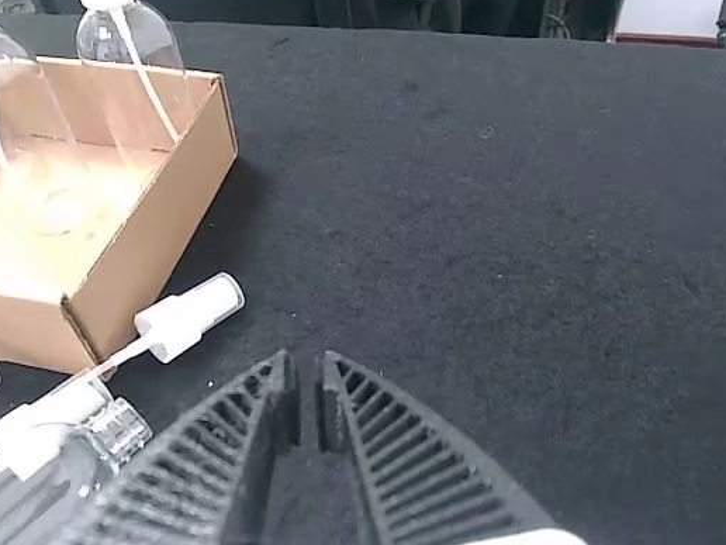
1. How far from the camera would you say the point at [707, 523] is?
23.5 centimeters
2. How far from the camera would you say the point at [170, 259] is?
33.3 centimeters
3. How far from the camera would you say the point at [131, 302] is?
29.9 centimeters
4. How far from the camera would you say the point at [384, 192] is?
35.1 centimeters
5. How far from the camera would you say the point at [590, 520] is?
23.3 centimeters
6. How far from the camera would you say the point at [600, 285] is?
30.4 centimeters
